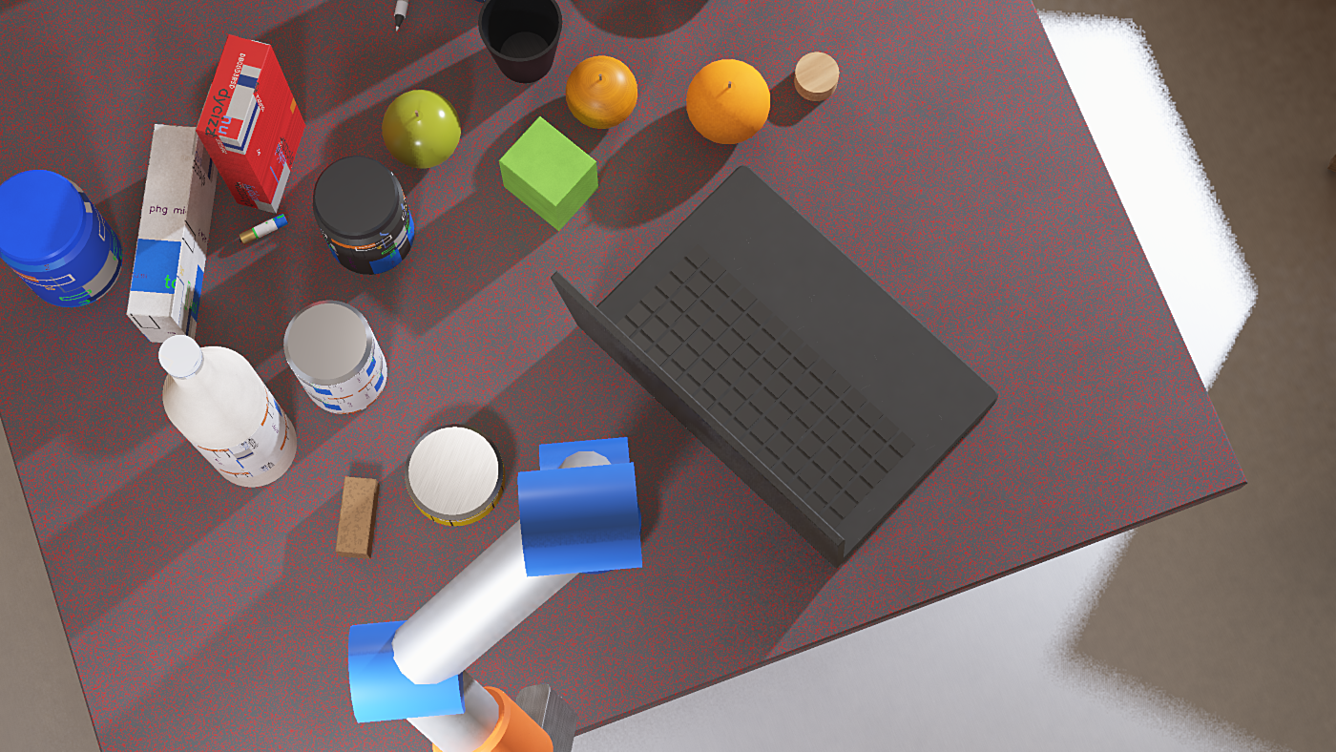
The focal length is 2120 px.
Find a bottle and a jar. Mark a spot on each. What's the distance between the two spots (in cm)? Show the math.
Bottle: at (226, 411), depth ≈ 165.4 cm
Jar: at (363, 215), depth ≈ 180.2 cm
Offset across the image ≈ 18.5 cm
Depth offset = 180.2 - 165.4 = 14.8 cm
Distance = √(offset across the image² + depth offset²) = √(18.5² + 14.8²) = 23.7 cm
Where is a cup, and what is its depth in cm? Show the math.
Pixel: (521, 36)
Opposite edges: (483, 41), (557, 41)
Size in the image = 557 - 483 = 74 px
Real size ≈ 7.1 cm
Distance from the camera = focal length · real size / size in the image = 2120 · 7.1 / 74 = 203.4 cm
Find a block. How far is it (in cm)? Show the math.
Pixel: (549, 173)
Opposite edges: (513, 144), (584, 202)
Size in the image = √((584 - 513)² + (202 - 144)²) = 92 px
Real size ≈ 8.3 cm
Distance from the camera = focal length · real size / size in the image = 2120 · 8.3 / 92 = 191.3 cm
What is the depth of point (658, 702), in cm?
181.3
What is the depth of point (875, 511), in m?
1.838
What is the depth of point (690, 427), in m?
1.817
